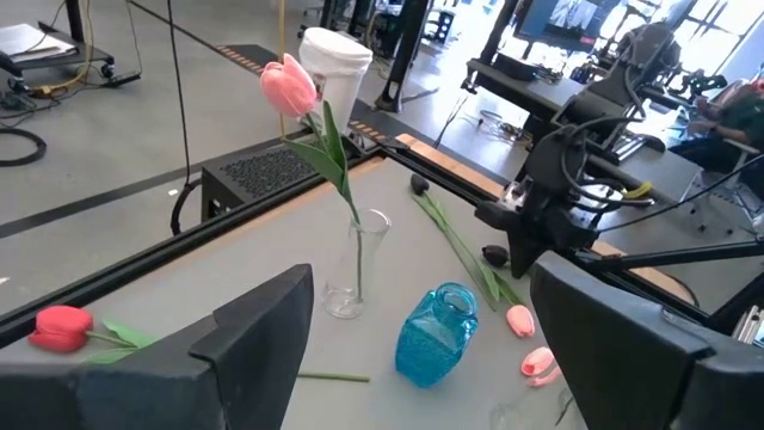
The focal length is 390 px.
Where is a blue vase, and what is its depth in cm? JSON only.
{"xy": [442, 323], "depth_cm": 39.2}
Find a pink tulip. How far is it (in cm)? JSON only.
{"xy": [288, 85], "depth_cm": 28.0}
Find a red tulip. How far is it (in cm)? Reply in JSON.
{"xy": [65, 321], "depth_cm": 36.1}
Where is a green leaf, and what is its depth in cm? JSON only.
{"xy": [125, 333], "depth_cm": 38.2}
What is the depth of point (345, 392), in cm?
41.7
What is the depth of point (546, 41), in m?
1.306
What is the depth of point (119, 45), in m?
2.787
